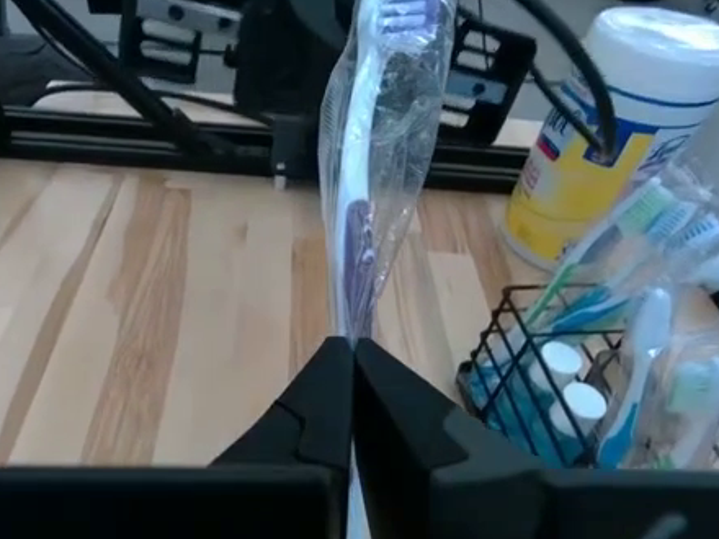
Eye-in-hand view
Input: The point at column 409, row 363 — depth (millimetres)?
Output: It's roughly 424 mm from the lens.
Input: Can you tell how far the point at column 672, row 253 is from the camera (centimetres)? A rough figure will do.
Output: Depth: 28 cm.
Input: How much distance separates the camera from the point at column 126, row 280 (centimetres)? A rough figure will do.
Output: Approximately 43 cm.
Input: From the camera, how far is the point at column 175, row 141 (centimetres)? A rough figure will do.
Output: That's 54 cm.
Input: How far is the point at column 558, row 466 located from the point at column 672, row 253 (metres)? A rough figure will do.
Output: It comes to 0.13 m.
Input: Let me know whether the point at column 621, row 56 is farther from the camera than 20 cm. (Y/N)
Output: Y.
